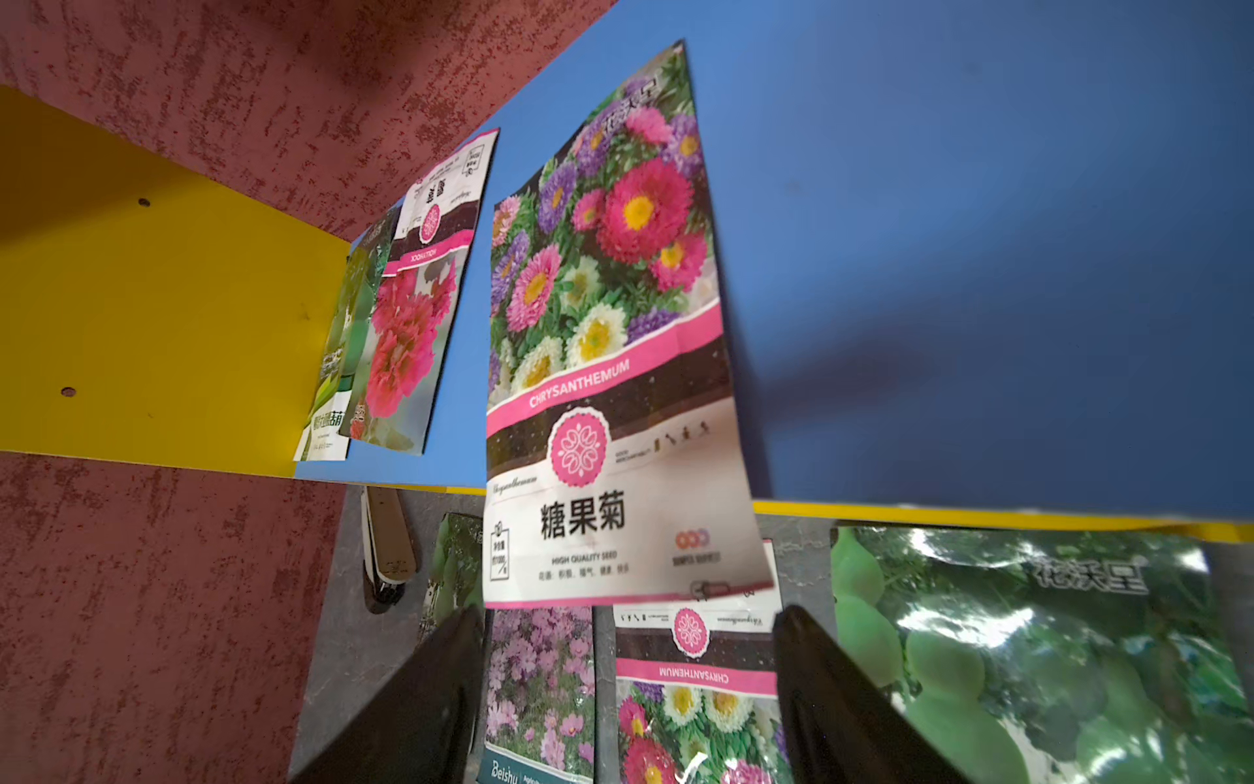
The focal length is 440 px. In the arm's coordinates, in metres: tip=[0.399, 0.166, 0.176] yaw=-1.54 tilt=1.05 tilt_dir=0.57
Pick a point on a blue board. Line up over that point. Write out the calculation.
Blue board: at (981, 170)
Going straight down, the gripper lands at: (849, 602)
Error right in the image ≈ 0.081 m
Error up in the image ≈ 0.082 m
Image right, in the arm's axes = (cos(yaw), sin(yaw)) = (cos(-1.54), sin(-1.54)) = (0.031, -1.000)
Image up, in the arm's axes = (-sin(yaw), cos(yaw)) = (1.000, 0.031)
Move = error right × image right + error up × image up = 0.081 × (0.031, -1.000) + 0.082 × (1.000, 0.031) = (0.085, -0.078) m
New position = tip + move = (0.399, 0.166) + (0.085, -0.078) = (0.484, 0.088) m
Length of the move = √(0.085² + (-0.078)²) = 0.115 m
Lined up already (within 0.02 m)? 0.115 ≥ 0.02, so no
